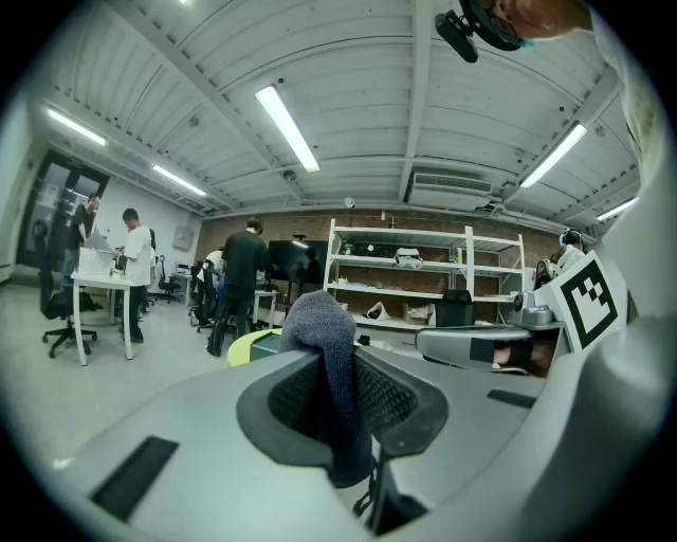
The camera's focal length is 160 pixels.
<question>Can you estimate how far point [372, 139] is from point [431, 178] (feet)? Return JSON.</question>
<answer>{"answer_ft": 3.5}</answer>
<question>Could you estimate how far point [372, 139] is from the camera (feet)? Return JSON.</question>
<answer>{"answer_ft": 5.9}</answer>
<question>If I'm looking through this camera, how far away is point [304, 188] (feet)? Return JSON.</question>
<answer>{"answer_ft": 10.4}</answer>
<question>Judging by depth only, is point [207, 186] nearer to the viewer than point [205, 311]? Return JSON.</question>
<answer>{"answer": false}</answer>
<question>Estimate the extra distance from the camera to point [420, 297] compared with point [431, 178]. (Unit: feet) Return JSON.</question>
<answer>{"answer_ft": 1.7}</answer>
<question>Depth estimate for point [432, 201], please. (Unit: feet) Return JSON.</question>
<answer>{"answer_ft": 8.2}</answer>
